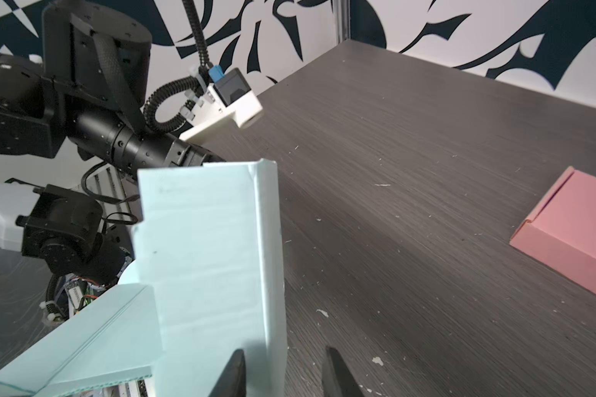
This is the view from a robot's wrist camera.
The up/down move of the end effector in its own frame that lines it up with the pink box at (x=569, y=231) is 4.8 cm down.
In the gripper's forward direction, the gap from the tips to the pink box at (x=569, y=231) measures 17.3 cm.
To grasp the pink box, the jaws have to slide right.
